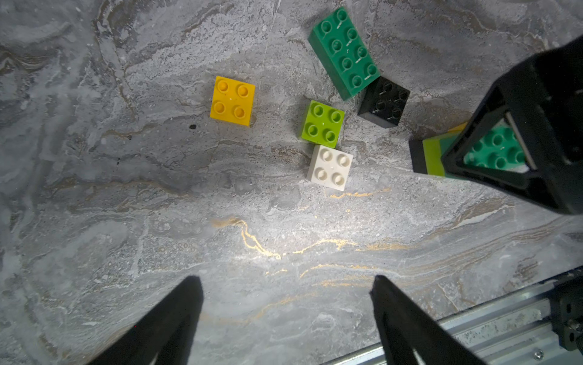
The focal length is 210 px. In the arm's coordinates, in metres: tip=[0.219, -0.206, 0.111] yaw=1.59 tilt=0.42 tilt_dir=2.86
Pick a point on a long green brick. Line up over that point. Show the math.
Long green brick: at (343, 52)
Going straight down, the gripper lands at: (273, 222)
Error right in the picture: about 0.060 m
Error up in the picture: about 0.142 m
Picture right, in the arm's axes = (cos(yaw), sin(yaw)) = (cos(1.59), sin(1.59)) = (-0.019, 1.000)
Picture up, in the arm's axes = (-sin(yaw), cos(yaw)) = (-1.000, -0.019)
Move = error right * picture right + error up * picture up = 0.060 * (-0.019, 1.000) + 0.142 * (-1.000, -0.019) = (-0.143, 0.057) m
Target = tip + move = (0.219, -0.206) + (-0.143, 0.057) = (0.076, -0.149) m
Distance to move = sqrt((-0.143)^2 + 0.057^2) = 0.154 m
Lined up to begin with (within 0.02 m)? 0.154 >= 0.02, so no
